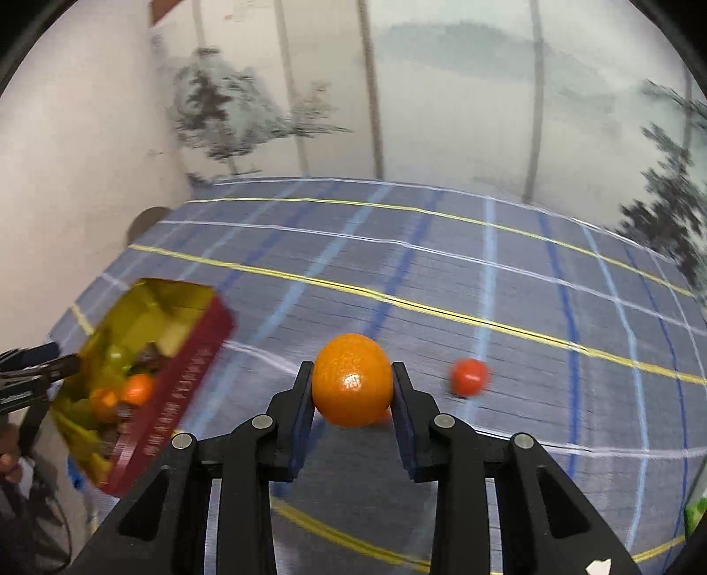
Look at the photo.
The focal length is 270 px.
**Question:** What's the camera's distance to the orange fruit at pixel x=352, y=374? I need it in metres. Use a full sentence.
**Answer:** The orange fruit at pixel x=352, y=374 sits 0.10 m from the camera.

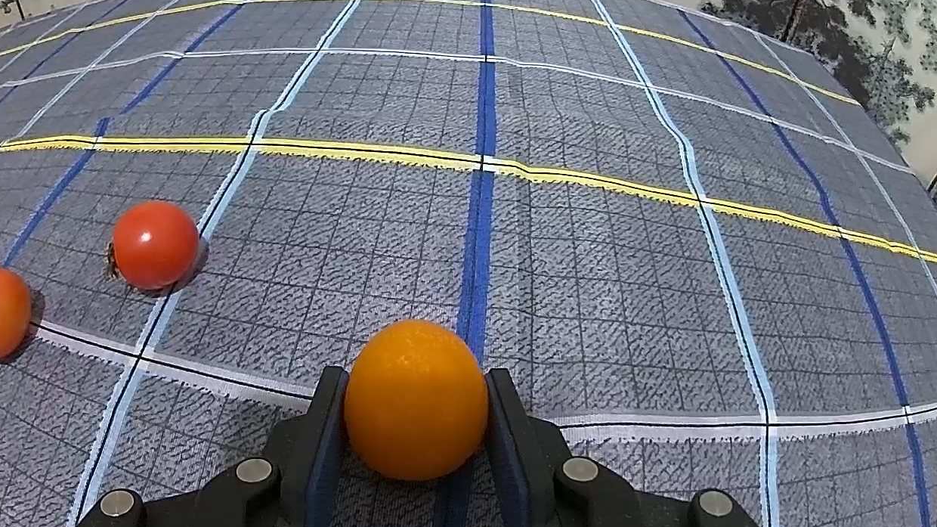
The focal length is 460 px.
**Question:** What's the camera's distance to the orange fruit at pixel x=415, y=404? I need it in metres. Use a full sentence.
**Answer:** The orange fruit at pixel x=415, y=404 sits 0.09 m from the camera.

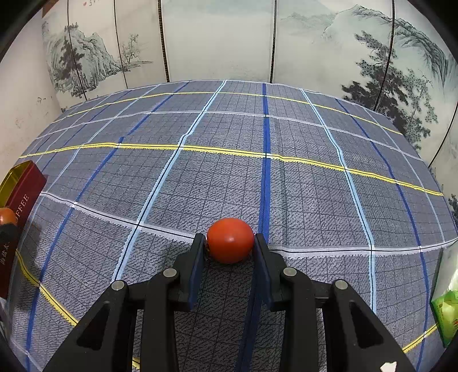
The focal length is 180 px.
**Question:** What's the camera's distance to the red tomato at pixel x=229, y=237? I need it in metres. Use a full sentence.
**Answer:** The red tomato at pixel x=229, y=237 sits 0.10 m from the camera.

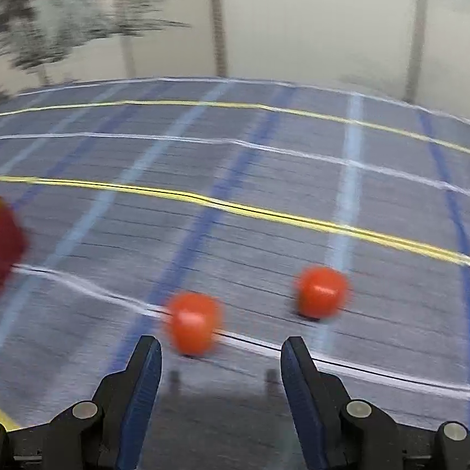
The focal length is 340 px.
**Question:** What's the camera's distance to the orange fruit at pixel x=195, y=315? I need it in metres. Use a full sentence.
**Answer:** The orange fruit at pixel x=195, y=315 sits 0.17 m from the camera.

